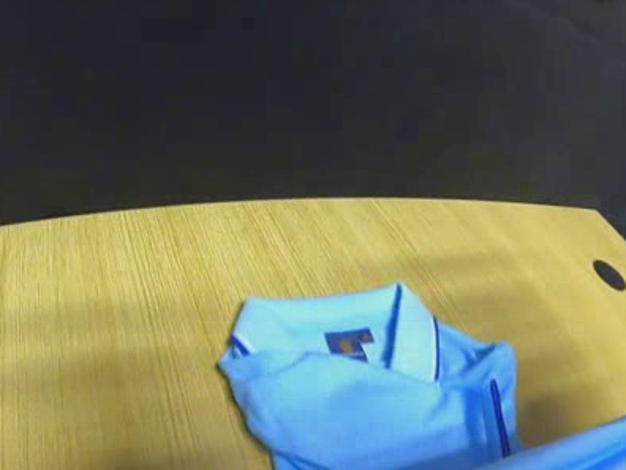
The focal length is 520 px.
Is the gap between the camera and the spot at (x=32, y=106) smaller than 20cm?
no
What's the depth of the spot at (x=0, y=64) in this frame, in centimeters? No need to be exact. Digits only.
30
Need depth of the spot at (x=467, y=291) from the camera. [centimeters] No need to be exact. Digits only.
49
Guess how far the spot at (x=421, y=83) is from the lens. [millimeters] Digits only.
445
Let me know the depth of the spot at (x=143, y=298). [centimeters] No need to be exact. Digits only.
39
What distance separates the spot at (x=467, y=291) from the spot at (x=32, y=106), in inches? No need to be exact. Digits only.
17
